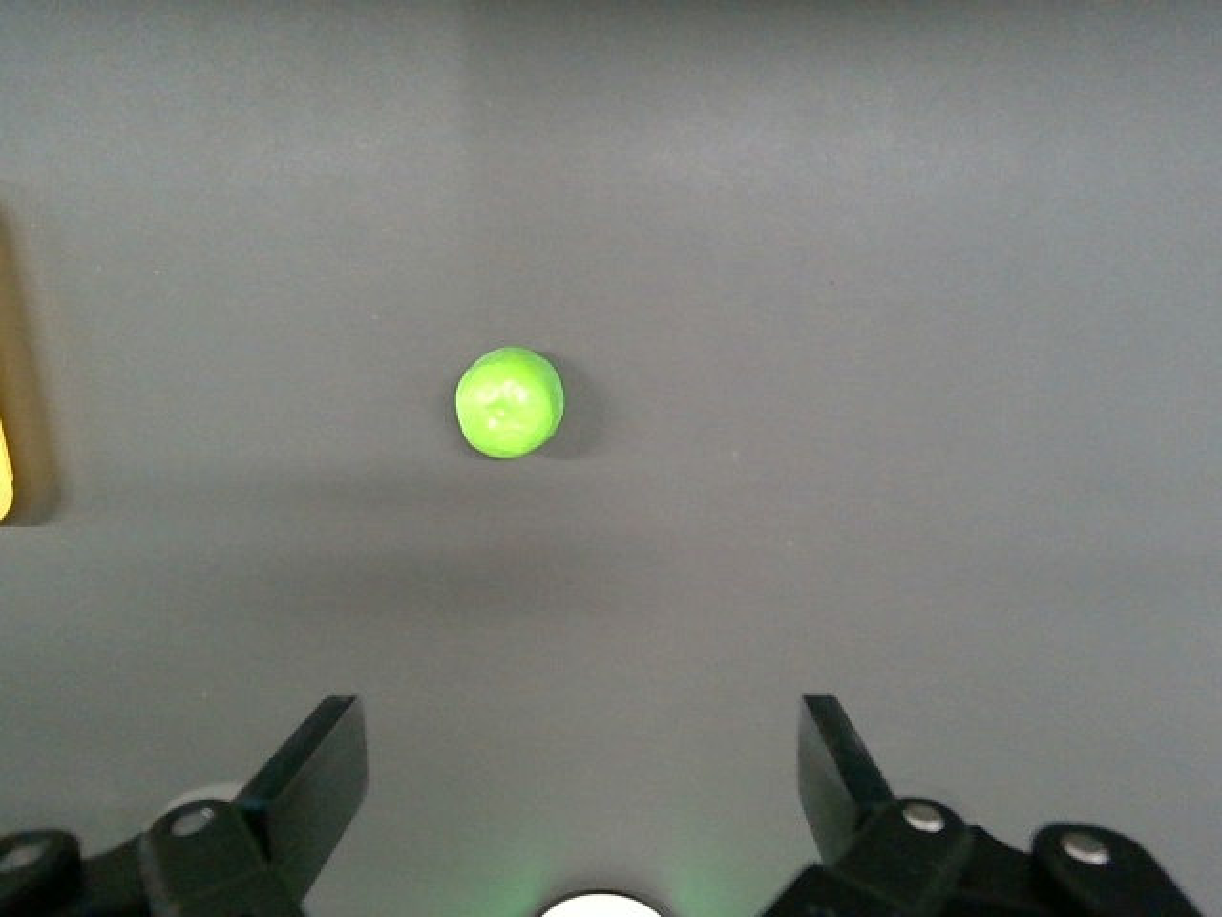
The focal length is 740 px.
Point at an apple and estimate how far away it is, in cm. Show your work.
Pixel: (508, 404)
Endpoints: (459, 427), (560, 377)
Size in pixels = √((560 − 459)² + (427 − 377)²) = 113 px
Real size ≈ 8.0 cm
Distance = focal length × real size ÷ size in pixels = 740 × 8.0 ÷ 113 = 52.4 cm
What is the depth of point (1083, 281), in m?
0.537
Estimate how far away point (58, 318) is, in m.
0.555
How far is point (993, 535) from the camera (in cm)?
58.8
